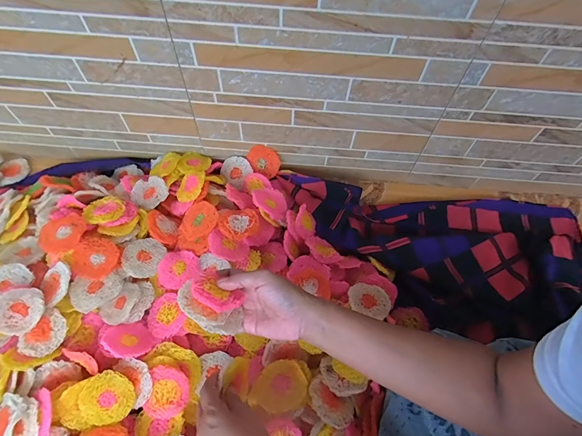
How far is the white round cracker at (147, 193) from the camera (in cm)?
62.0
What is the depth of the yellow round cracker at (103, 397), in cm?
45.9
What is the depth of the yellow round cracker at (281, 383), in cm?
46.6
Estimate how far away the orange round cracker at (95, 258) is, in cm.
52.6
